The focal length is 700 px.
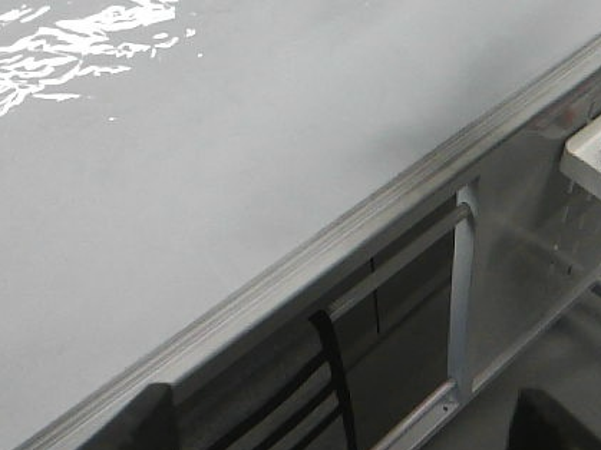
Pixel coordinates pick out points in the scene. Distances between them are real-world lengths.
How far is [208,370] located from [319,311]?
12.3cm

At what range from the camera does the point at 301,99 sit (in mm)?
336

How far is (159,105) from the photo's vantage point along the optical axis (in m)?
0.307

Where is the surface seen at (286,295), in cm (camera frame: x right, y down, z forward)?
(-0.7, 3.4, 33.9)

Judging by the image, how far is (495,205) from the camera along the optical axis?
51.8 centimetres

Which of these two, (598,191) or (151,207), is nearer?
(151,207)

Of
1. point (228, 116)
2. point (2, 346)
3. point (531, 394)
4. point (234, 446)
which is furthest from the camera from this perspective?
point (234, 446)

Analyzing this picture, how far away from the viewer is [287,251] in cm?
34.2

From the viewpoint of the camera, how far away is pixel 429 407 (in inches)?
27.31

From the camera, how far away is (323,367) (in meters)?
0.470

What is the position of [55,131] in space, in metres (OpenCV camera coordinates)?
(-0.097, -0.037, 0.290)

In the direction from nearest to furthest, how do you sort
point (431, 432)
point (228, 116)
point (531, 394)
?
point (531, 394) < point (228, 116) < point (431, 432)

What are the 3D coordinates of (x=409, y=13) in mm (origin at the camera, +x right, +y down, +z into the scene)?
(55, -107, 357)

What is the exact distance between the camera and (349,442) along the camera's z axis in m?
0.568

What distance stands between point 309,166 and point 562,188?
33.9 centimetres

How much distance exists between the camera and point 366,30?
1.137ft

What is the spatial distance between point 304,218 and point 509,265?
0.330m

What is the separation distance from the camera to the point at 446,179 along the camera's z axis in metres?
0.374

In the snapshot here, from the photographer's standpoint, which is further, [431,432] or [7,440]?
[431,432]

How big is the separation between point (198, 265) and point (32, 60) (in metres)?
0.107

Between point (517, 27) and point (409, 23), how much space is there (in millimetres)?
73

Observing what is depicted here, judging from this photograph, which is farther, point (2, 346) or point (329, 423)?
point (329, 423)

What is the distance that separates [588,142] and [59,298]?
16.88 inches
